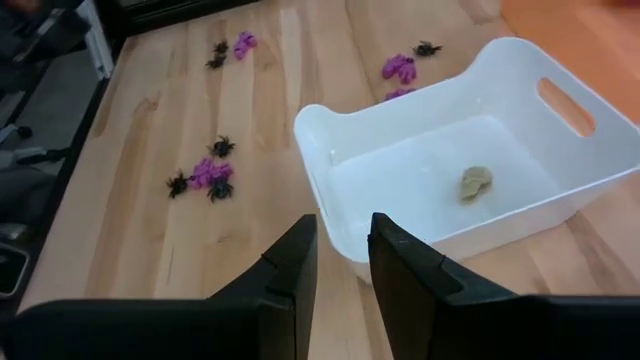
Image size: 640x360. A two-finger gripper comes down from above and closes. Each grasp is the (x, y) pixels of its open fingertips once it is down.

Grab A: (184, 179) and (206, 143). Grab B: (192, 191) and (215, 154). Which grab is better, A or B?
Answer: B

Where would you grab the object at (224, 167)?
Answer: [[190, 189], [219, 156]]

